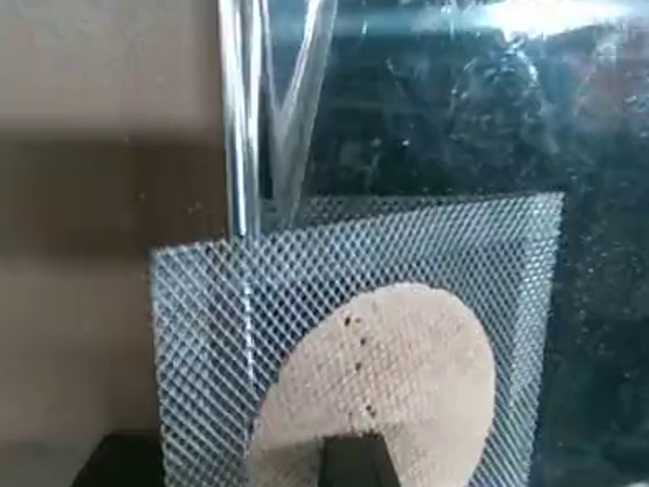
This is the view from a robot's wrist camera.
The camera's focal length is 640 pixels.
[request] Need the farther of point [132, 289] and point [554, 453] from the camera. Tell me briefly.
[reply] Farther: point [554, 453]
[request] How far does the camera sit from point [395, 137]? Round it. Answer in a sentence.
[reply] Point [395, 137] sits about 17 centimetres away.
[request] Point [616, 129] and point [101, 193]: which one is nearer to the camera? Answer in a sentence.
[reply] Point [101, 193] is nearer the lens.
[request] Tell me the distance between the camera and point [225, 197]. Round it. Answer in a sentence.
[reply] The camera is 16 centimetres from point [225, 197].
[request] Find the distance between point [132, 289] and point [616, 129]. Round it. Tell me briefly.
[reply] Straight line: 15 centimetres.
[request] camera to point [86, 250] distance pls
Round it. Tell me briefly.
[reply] 15 centimetres from the camera.
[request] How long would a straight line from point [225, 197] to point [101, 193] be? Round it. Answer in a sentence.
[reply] It's about 3 centimetres.
